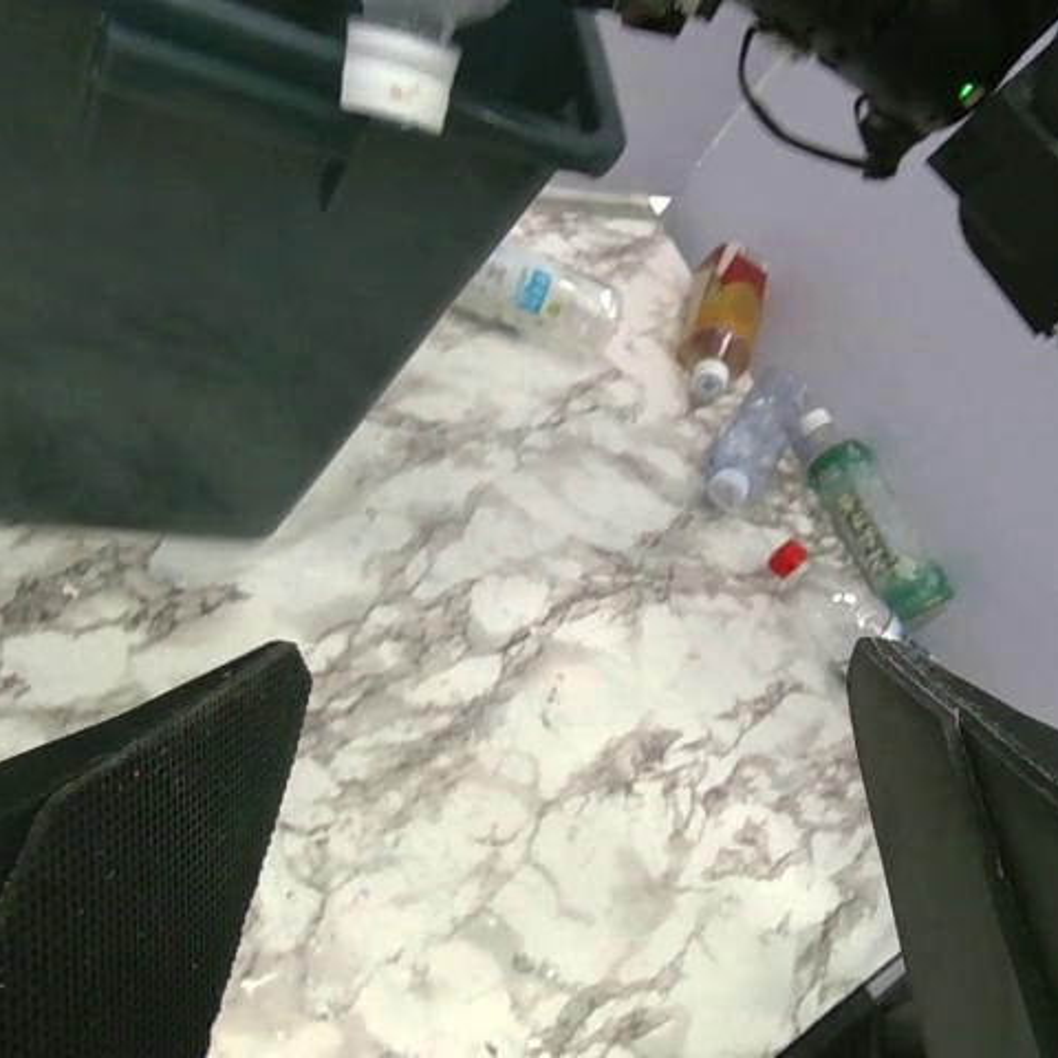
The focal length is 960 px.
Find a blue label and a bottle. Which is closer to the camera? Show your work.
Blue label: at (538, 276), depth ≈ 74.9 cm
Bottle: at (907, 578), depth ≈ 86.2 cm
Compare the depths: 74.9 < 86.2
Answer: blue label
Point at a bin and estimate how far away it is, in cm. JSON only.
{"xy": [135, 258], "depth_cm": 34.4}
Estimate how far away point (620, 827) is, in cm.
61.6
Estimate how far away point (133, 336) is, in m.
0.38
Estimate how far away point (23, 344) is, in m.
0.37
